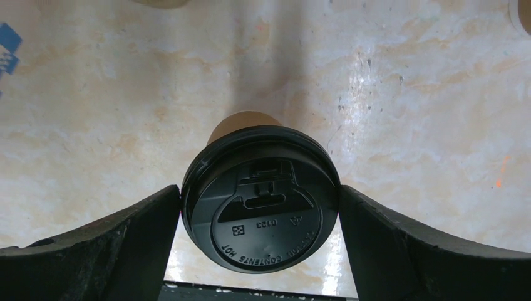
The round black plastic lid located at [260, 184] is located 0.8 in from the end effector's fingertips.
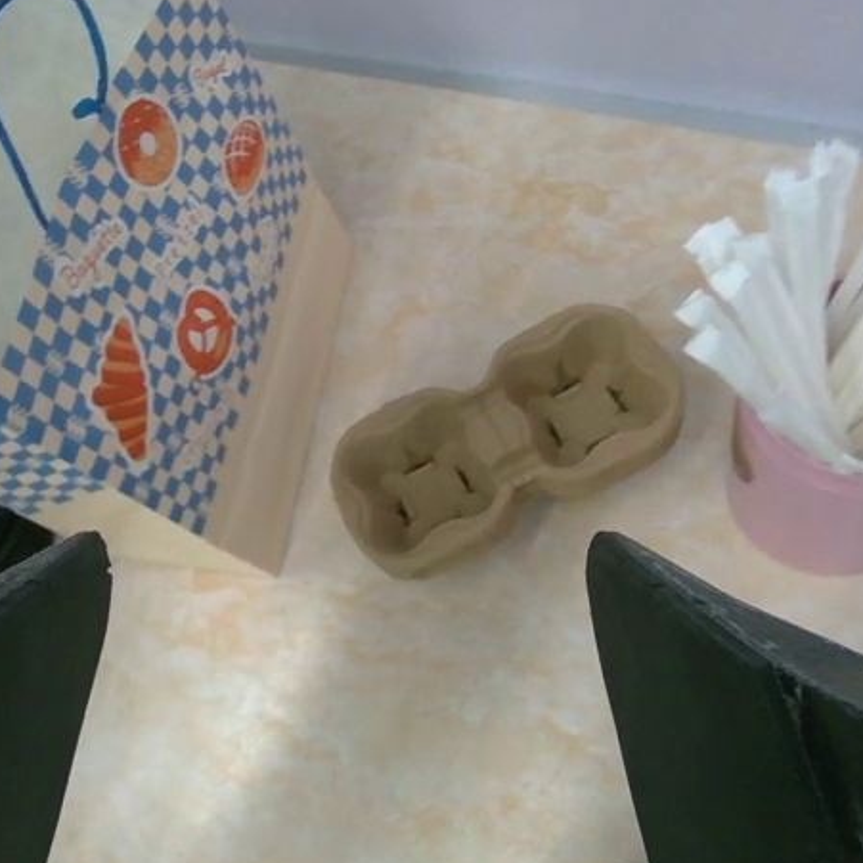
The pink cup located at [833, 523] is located 13.4 in from the end effector's fingertips.
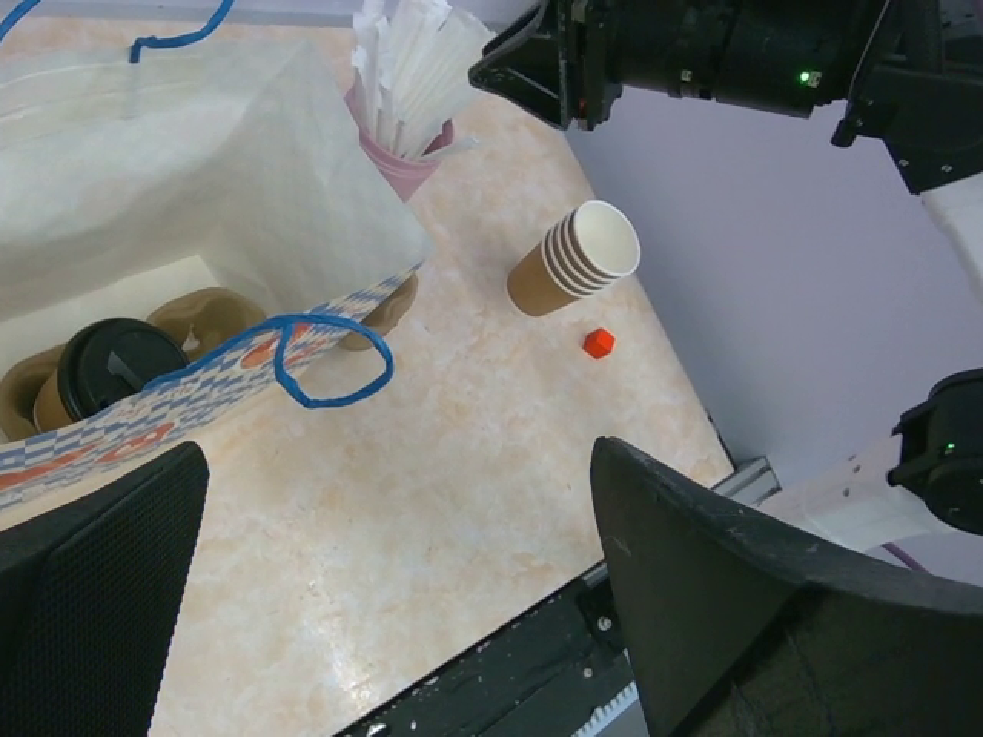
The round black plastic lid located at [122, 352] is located 12.9 in from the end effector's fingertips.
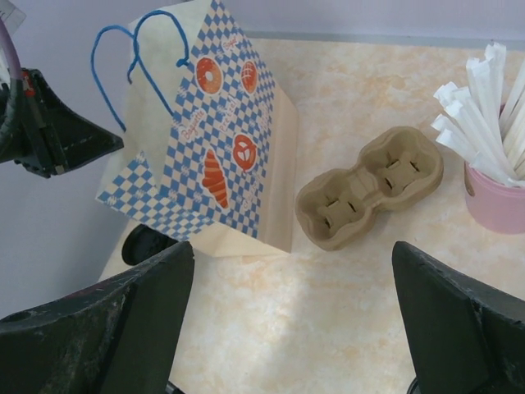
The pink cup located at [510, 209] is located 13.4 in from the end effector's fingertips.
